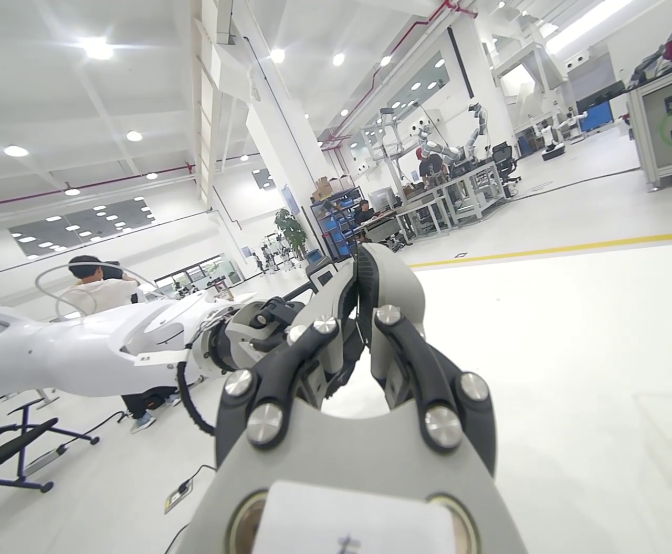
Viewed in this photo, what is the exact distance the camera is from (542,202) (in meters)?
3.335

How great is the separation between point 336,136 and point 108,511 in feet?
26.836

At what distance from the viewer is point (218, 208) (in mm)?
7018

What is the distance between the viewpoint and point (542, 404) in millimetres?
242

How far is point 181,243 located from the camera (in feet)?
21.658

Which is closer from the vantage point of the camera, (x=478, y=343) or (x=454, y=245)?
(x=478, y=343)

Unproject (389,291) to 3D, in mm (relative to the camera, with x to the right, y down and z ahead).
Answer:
(14, 13, 97)

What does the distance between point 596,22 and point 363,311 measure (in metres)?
7.967

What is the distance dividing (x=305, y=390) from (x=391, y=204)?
4.656 meters

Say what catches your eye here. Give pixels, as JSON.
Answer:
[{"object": "zip tie", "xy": [359, 314]}]

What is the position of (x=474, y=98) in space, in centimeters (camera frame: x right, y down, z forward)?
(286.0, -389.3, 566.2)

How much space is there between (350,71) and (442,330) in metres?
7.406

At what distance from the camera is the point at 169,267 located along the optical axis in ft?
20.925

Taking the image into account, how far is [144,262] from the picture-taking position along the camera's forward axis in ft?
20.135

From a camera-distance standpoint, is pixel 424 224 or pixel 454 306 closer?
pixel 454 306

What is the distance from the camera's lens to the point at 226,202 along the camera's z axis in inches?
272.36

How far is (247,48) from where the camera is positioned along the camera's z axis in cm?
452.6
